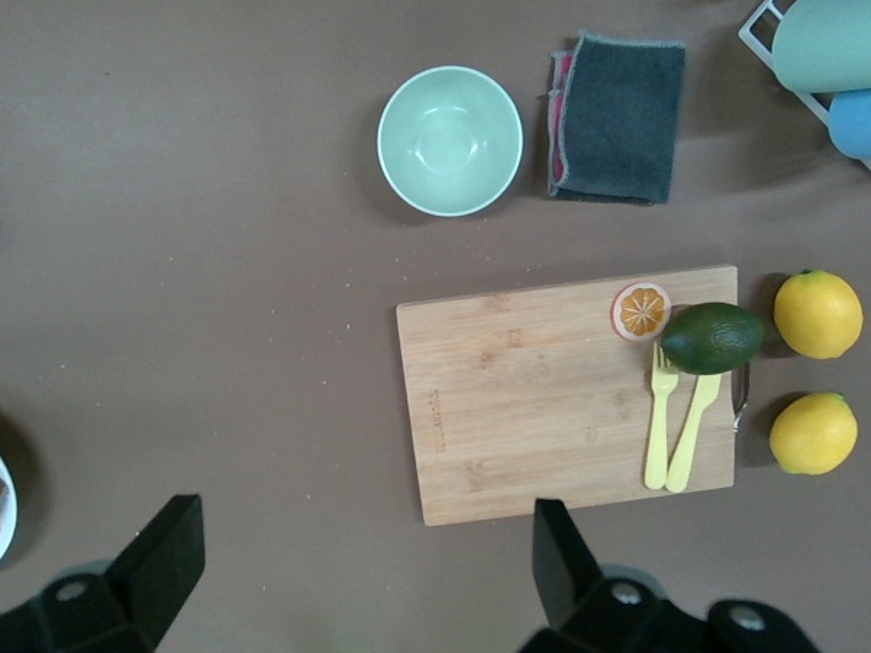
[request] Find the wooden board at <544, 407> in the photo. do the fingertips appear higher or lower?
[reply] In the photo, the fingertips appear lower than the wooden board at <544, 407>.
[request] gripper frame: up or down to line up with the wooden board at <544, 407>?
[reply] Move down.
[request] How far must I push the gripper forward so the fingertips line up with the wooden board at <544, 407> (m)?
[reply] Approx. 0.387 meters.
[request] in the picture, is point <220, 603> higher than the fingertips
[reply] No.
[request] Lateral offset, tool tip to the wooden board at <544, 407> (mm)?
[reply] Maybe 148 millimeters right.
